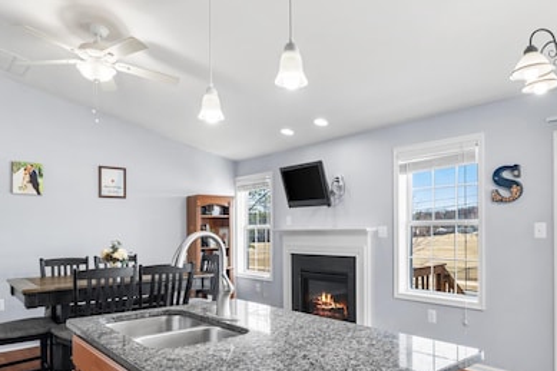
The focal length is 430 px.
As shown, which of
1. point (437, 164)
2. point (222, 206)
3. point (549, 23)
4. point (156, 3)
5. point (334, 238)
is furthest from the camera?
point (222, 206)

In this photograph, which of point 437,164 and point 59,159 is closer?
point 437,164

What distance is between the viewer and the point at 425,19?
8.55 feet

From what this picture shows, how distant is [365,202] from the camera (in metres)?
4.48

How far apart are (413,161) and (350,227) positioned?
3.35 feet

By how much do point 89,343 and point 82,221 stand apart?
387cm

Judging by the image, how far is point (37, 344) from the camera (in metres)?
4.84

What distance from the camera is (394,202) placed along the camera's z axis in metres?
4.16

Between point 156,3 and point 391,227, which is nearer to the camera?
point 156,3

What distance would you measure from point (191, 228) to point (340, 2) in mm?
3962

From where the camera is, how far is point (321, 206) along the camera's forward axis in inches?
199

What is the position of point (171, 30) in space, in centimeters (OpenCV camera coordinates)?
(-74, -108, 330)

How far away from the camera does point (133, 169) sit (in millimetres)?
5635

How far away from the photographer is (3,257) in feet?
15.5

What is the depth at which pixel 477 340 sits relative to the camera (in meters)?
3.36

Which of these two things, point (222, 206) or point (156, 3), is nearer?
point (156, 3)

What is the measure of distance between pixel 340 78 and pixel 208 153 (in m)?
3.09

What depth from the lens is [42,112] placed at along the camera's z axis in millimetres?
5078

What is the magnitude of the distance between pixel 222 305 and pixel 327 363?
0.80 meters

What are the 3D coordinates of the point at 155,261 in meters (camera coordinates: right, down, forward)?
(-1.57, 1.00, 5.71)

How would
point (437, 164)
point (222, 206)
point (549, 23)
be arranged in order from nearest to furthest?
1. point (549, 23)
2. point (437, 164)
3. point (222, 206)

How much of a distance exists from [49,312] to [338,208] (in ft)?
9.58

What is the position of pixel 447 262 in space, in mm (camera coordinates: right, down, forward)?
(1547, 708, 3766)
